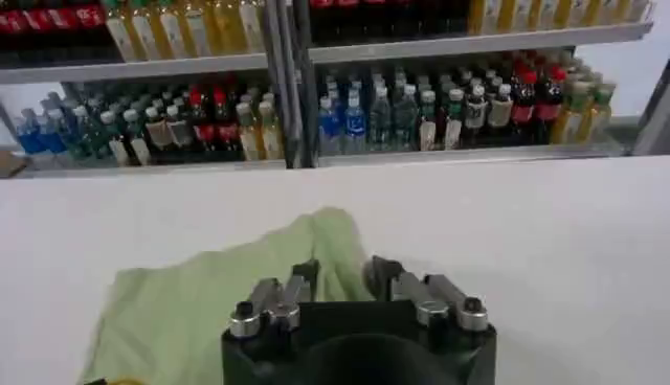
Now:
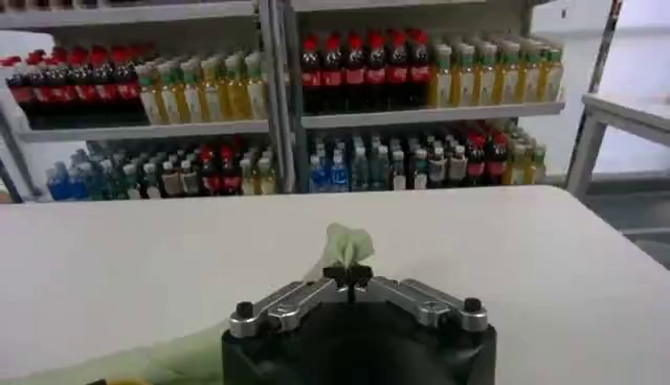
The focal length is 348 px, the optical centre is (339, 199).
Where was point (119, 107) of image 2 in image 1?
[84, 38]
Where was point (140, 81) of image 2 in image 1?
[105, 3]
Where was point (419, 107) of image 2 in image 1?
[457, 33]
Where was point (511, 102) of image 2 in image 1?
[580, 24]
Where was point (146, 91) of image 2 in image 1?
[112, 17]
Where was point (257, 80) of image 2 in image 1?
[251, 1]
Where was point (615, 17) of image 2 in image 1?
out of view
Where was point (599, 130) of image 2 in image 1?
out of view
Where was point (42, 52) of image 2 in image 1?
out of view
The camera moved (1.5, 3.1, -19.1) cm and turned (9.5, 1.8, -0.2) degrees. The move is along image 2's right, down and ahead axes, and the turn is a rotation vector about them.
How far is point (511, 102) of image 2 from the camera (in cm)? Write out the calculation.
Same point in image 1: (580, 24)
Lens distortion: small
Without the rotation = (580, 24) rotated by (-9.5, -1.8, 0.2) degrees = (550, 95)
Parallax in x = 550 - 511 = 39 px
Pixels from centre = 550 - 339 = 211 px
Depth = (focal length * move right - pixels from centre * move ahead) / parallax = (348 * 1.5 - 211 * (-19.1)) / 39 = (522 - (-4030.1)) / 39 = 4552.1 / 39 = 116.7 cm
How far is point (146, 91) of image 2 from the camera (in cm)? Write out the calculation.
Same point in image 1: (112, 17)
Lens distortion: small
Without the rotation = (112, 17) rotated by (-9.5, -1.8, 0.2) degrees = (113, 82)
Parallax in x = 113 - 146 = -33 px
Pixels from centre = 113 - 339 = -226 px
Depth = (focal length * move right - pixels from centre * move ahead) / parallax = (348 * 1.5 - (-226) * (-19.1)) / (-33) = (522 - 4316.6) / (-33) = -3794.6 / (-33) = 115.0 cm
